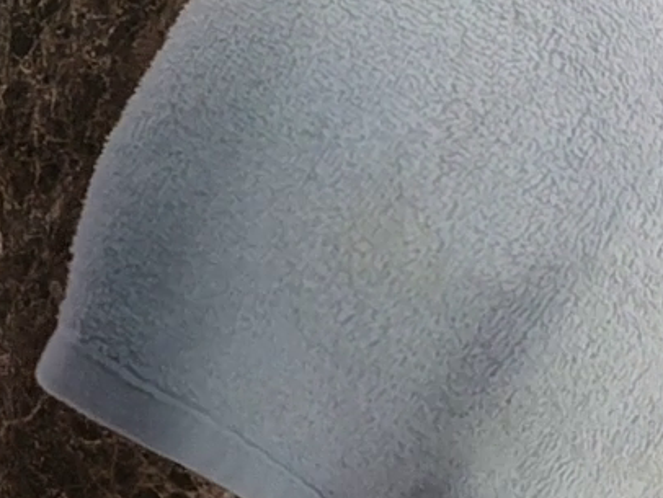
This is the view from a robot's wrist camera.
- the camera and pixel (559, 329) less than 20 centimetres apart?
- yep
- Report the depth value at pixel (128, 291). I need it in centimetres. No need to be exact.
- 15 centimetres
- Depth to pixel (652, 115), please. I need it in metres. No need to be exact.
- 0.10 metres
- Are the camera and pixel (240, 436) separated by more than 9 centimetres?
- yep
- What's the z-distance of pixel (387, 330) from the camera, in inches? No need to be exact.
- 5 inches
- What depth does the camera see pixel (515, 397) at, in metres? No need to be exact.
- 0.12 metres
